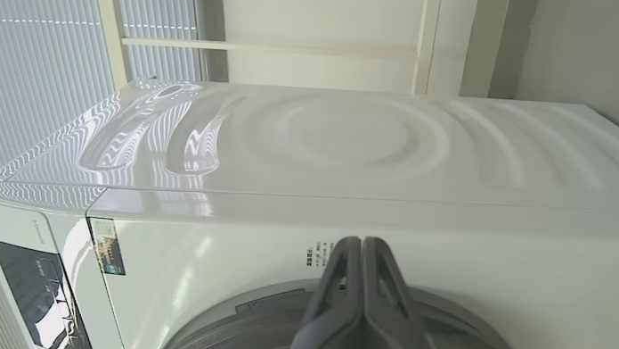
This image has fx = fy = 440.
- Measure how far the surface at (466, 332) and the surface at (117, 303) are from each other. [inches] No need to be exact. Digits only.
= 13
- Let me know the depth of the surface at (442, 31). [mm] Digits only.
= 1074
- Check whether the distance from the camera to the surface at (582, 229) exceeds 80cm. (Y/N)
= N
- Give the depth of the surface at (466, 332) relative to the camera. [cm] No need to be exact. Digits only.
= 38
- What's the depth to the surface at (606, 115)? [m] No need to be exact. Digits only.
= 0.66
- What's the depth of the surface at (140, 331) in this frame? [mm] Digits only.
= 455
